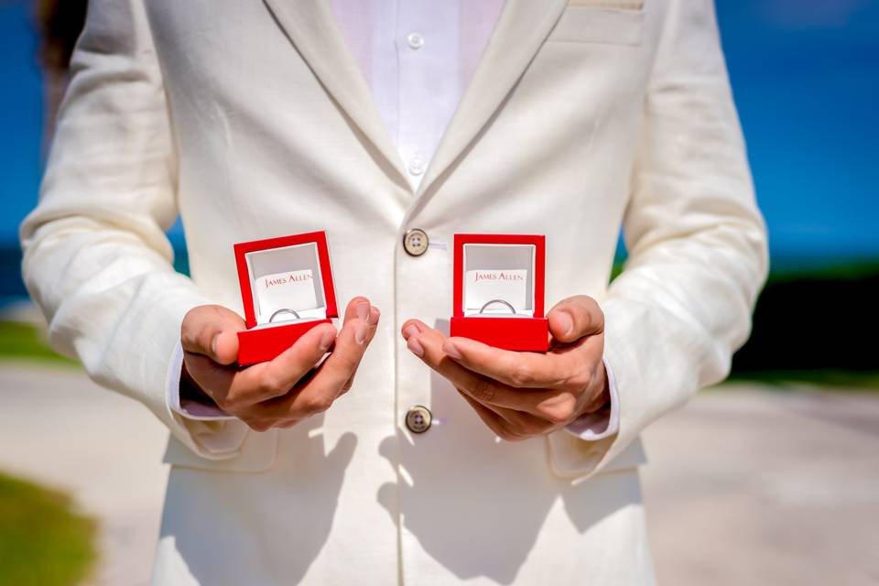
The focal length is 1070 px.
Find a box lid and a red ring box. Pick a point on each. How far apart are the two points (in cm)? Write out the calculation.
Box lid: pixel (285, 261), depth ≈ 67.6 cm
Red ring box: pixel (275, 265), depth ≈ 67.7 cm
Gap in the image plane ≈ 0.7 cm
Depth gap = 67.7 - 67.6 = 0.1 cm
Total distance = √(gap in the image plane² + depth gap²) = √(0.7² + 0.1²) = 0.7 cm
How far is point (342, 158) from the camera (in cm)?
70.2
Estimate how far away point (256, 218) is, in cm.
71.6
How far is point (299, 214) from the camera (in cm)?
71.0
